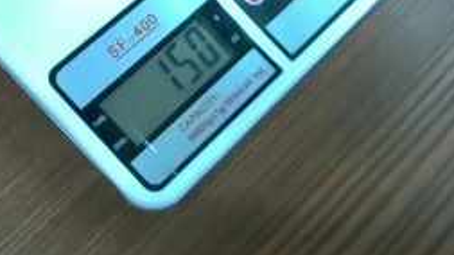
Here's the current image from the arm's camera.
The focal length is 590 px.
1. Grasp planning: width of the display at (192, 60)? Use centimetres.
I'd estimate 2.0 centimetres.
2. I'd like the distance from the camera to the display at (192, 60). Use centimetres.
The depth is 21.2 centimetres.
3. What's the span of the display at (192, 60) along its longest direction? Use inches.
Roughly 2.0 inches at its longest.
